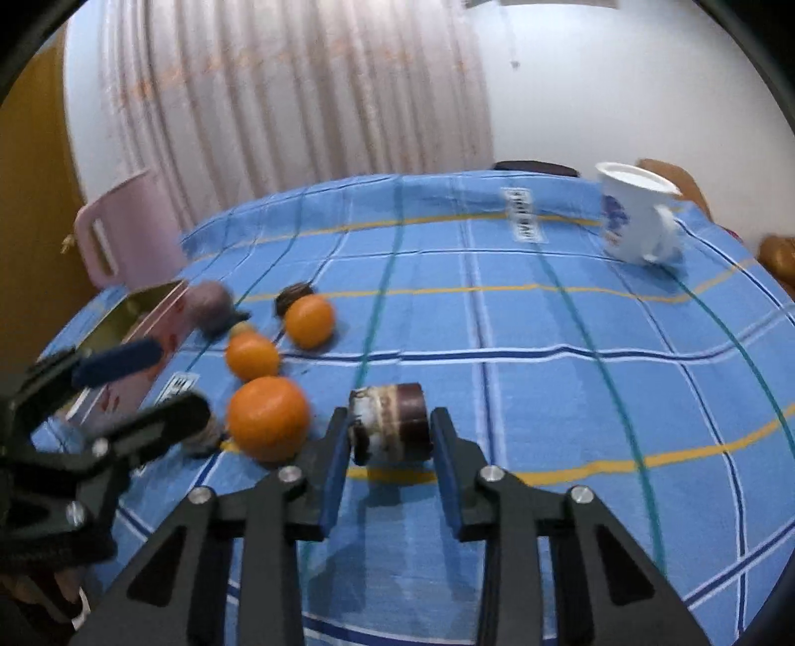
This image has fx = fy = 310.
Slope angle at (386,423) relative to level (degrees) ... 29
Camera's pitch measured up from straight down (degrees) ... 54
